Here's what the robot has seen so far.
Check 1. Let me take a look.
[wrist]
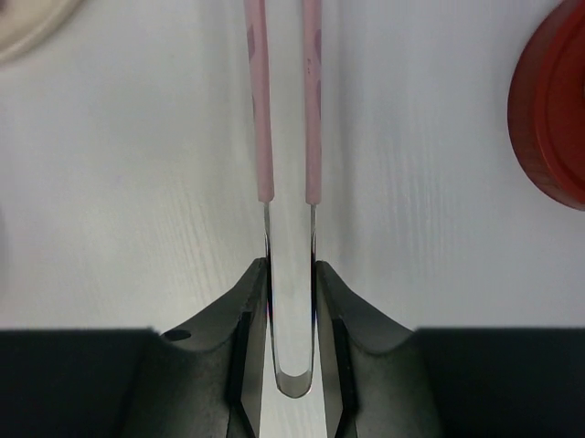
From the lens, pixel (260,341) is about 11.2 cm away.
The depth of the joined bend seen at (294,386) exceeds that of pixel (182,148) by 3.0 cm.
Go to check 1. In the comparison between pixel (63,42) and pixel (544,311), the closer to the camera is pixel (63,42).
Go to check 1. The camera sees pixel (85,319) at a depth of 21.0 cm.
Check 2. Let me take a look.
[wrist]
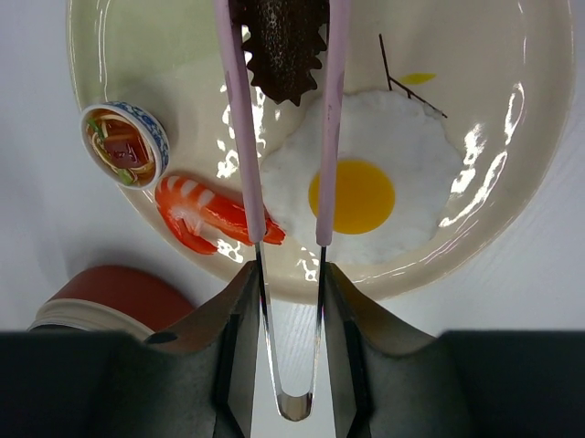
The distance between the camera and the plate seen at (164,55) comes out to 15.4 cm.
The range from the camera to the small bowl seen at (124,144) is 15.5 cm.
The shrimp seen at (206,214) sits 18.3 cm from the camera.
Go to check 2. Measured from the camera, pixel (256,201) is 13.4 cm away.
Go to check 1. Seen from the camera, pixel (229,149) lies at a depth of 18.7 cm.
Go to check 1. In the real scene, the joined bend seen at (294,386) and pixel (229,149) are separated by 14.5 cm, point to point.
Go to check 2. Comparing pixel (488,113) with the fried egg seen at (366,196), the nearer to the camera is pixel (488,113).
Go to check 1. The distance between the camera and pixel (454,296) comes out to 20.2 cm.
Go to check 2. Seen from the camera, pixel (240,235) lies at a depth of 18.4 cm.
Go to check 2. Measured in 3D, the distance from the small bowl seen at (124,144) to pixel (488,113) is 15.1 cm.
